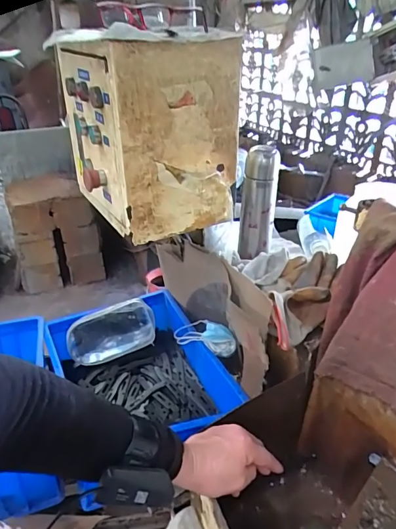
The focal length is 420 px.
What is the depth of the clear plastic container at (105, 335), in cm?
97.3
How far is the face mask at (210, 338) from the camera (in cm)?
86.2
